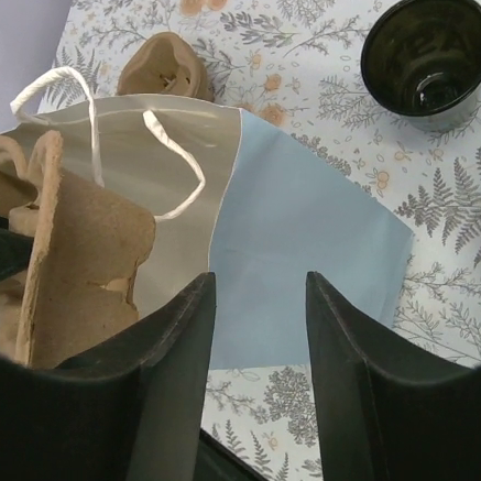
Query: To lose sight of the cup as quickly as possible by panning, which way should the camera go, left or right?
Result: Left.
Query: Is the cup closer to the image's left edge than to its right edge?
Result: No.
